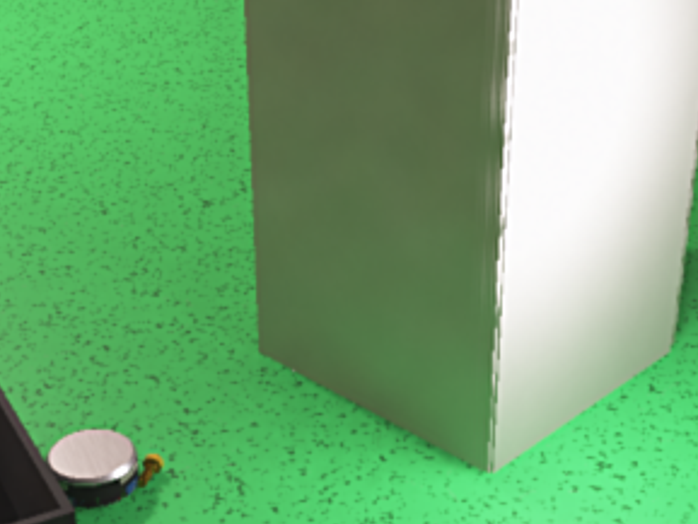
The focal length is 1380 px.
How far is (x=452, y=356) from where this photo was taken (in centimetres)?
127.3

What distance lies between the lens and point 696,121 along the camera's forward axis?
4.464 ft

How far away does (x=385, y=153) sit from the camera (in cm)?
124.2

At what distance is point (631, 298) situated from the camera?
4.535 feet

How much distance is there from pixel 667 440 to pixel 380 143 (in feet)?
1.326

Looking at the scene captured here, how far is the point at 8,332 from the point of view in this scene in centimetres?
152.4

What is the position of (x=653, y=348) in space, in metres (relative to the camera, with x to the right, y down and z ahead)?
(0.315, 0.090, 1.455)

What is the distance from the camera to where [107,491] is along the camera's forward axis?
123.6 centimetres

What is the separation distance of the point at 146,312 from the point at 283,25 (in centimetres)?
43.3

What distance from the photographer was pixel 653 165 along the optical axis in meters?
1.326

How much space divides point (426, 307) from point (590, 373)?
0.665 ft

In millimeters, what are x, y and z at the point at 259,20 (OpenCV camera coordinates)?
(-84, -227, 1297)

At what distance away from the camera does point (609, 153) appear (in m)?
1.260
